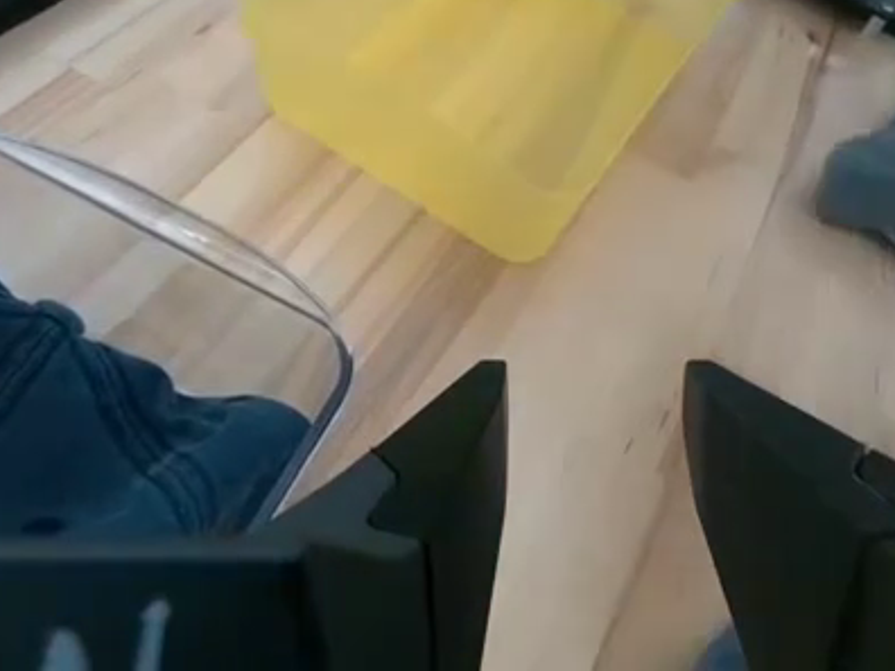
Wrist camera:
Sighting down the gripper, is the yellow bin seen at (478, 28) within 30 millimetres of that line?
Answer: No
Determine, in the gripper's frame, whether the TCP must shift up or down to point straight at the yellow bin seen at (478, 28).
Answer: Up.
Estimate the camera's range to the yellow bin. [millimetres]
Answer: Around 462 millimetres.
